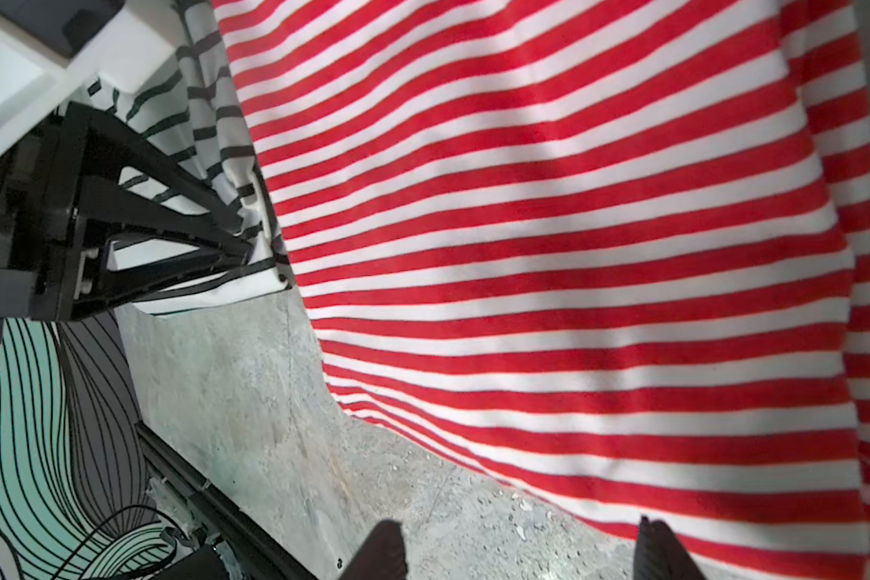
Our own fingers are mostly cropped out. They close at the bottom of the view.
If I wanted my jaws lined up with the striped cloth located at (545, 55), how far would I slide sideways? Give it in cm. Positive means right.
0.9
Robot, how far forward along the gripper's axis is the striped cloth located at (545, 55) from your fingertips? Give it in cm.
6.9
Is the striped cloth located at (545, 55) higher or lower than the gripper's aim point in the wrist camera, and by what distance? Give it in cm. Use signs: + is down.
-7.0
